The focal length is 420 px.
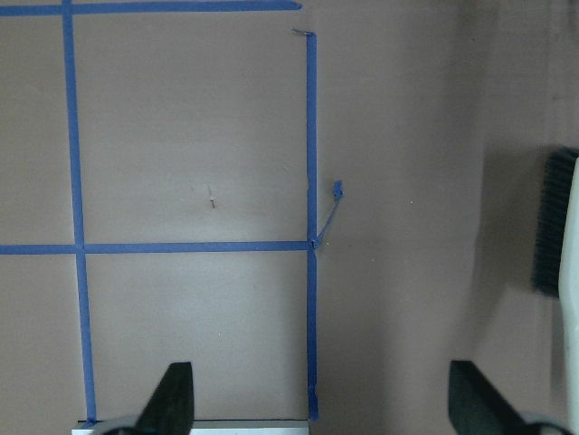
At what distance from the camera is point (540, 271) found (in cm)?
43.9

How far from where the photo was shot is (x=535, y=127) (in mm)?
425

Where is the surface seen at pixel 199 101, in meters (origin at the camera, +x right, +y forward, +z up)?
(-0.093, 0.422, 0.118)

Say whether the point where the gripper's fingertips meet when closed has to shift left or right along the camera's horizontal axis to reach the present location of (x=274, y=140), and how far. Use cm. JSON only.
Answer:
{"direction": "left", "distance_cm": 3.0}

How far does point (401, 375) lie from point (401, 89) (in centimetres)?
30.0

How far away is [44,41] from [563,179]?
54.0 cm

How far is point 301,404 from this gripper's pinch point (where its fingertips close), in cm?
32.7

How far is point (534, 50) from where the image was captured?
418mm

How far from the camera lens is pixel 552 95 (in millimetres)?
422

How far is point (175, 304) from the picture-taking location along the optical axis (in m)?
0.44

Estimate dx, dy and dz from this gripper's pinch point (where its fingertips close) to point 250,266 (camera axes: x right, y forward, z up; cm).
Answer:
(-5.6, 27.9, 0.8)

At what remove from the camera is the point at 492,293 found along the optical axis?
0.44 metres

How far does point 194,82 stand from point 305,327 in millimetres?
276

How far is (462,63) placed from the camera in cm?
41.9

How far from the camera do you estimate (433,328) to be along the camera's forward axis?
1.462 ft

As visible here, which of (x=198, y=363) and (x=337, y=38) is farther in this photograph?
(x=198, y=363)

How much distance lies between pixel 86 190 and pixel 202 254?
135 mm

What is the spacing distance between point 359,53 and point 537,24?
180mm

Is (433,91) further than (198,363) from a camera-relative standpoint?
No

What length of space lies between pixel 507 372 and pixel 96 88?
1.709ft

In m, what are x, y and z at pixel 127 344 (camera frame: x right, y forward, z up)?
(-0.175, 0.447, -0.134)

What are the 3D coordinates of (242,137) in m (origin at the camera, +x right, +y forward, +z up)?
(-0.050, 0.425, 0.083)

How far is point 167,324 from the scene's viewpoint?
1.460 feet

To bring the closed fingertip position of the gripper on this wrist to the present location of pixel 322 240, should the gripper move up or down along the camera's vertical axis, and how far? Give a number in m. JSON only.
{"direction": "up", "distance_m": 0.035}

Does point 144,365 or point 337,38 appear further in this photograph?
point 144,365
